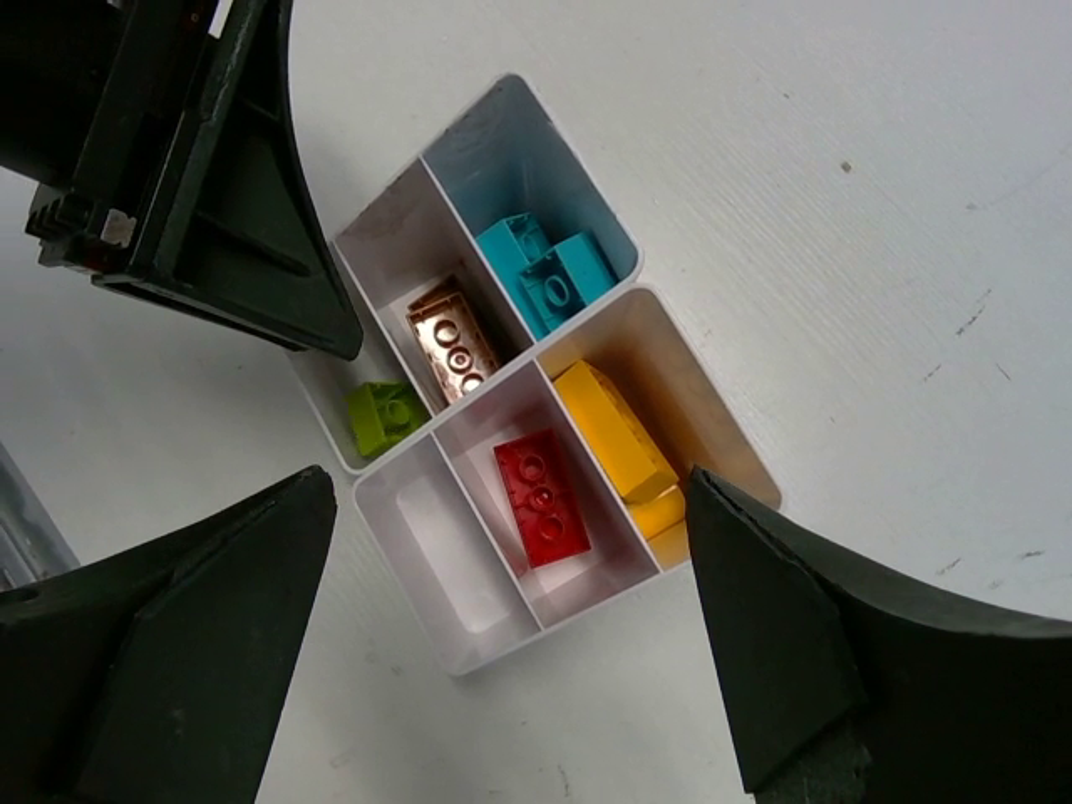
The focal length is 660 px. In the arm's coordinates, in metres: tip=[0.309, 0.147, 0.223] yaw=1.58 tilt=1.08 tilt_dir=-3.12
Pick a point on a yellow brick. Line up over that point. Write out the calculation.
Yellow brick: pixel (639, 469)
Going straight down, the gripper lands at: (532, 515)
Error right in the picture ≈ 0.046 m
Error up in the picture ≈ 0.017 m
Picture right, in the arm's axes = (cos(yaw), sin(yaw)) = (cos(1.58), sin(1.58)) = (-0.009, 1.000)
Picture up, in the arm's axes = (-sin(yaw), cos(yaw)) = (-1.000, -0.009)
Move = error right * picture right + error up * picture up = 0.046 * (-0.009, 1.000) + 0.017 * (-1.000, -0.009) = (-0.017, 0.046) m
Target = tip + move = (0.309, 0.147) + (-0.017, 0.046) = (0.292, 0.193) m
Length of the move = sqrt((-0.017)^2 + 0.046^2) = 0.049 m
Already lined up (within 0.02 m)? 0.049 >= 0.02, so no
